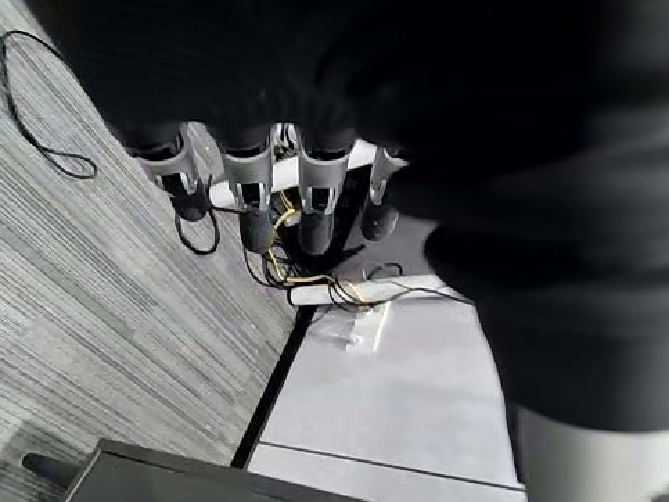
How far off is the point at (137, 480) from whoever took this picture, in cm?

43.4 cm.

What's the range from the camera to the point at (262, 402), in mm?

1012 mm.

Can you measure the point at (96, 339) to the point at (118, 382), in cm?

9.3 cm.

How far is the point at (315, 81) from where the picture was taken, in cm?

5.9 cm.

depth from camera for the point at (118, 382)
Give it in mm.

763 mm.

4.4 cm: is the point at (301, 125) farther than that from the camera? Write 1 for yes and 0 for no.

1

